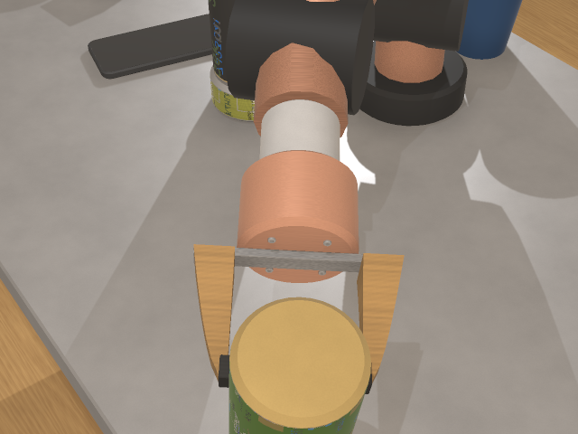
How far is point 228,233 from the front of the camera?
2.426 ft

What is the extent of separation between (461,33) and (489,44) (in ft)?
0.401

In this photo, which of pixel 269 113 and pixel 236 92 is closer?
pixel 269 113

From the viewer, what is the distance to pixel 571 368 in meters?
0.634

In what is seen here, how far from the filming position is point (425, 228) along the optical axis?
0.742 m

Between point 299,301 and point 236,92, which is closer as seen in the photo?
point 299,301

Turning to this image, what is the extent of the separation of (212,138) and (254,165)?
0.879ft

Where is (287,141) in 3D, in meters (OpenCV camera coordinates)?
(-0.001, -0.049, 0.584)

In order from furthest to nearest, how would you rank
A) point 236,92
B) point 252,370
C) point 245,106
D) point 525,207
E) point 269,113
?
point 245,106 → point 525,207 → point 236,92 → point 269,113 → point 252,370

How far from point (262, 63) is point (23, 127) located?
0.317 m

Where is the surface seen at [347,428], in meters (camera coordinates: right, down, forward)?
(0.031, 0.113, 0.483)

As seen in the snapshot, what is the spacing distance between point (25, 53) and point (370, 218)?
430mm

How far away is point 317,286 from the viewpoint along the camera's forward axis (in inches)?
27.36

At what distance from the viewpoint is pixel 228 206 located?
76.4 cm

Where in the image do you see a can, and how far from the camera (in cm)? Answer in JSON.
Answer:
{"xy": [297, 370], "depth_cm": 46.3}

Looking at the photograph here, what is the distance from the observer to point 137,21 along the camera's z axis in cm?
99.3

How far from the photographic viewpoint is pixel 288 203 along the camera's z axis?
0.542m

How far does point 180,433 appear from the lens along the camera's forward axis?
23.53 inches
